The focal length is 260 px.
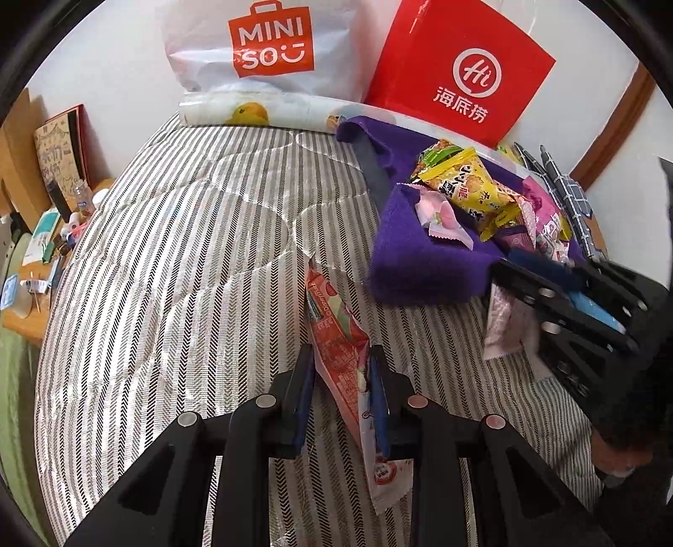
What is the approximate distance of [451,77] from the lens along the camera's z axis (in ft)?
0.823

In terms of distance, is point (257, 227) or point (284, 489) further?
point (257, 227)

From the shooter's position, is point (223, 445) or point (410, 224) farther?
point (410, 224)

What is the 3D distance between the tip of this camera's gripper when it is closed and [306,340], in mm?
20

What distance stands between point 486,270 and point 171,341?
7.54 inches

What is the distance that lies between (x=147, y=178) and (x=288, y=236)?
14.7 centimetres

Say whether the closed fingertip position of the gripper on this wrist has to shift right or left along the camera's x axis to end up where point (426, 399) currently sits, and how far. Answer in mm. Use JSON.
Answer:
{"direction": "right", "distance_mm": 29}

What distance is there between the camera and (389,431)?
7.0 centimetres

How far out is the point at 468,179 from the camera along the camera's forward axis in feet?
0.607

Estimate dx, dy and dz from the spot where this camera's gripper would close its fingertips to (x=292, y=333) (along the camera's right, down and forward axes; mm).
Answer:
(-25, -11, 2)

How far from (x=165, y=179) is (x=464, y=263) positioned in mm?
240

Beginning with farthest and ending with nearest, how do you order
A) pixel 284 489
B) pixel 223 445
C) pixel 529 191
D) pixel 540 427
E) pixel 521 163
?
pixel 521 163 > pixel 529 191 > pixel 540 427 > pixel 284 489 > pixel 223 445

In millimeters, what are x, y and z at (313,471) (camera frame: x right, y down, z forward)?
(-13, 84, 96)

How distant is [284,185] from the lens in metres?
0.199

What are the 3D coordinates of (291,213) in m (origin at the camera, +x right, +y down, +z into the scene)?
(-0.037, -0.054, 0.183)

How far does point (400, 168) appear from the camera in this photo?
0.253 metres

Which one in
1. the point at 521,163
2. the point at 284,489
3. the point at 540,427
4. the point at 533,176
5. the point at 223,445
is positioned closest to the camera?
the point at 223,445

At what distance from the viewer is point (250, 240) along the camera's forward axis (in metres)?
0.159

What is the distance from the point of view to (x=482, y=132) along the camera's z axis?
32.4 cm

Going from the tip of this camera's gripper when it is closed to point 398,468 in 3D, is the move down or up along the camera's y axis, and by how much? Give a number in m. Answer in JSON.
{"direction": "down", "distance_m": 0.048}

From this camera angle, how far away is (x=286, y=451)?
0.065 meters

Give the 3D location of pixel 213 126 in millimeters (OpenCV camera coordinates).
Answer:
(-146, -183, 228)

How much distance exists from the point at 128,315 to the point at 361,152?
241 millimetres

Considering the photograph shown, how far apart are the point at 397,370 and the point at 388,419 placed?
0.066 metres

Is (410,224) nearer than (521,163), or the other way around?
(410,224)

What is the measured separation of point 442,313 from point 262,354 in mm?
118

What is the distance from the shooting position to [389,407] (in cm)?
7.7
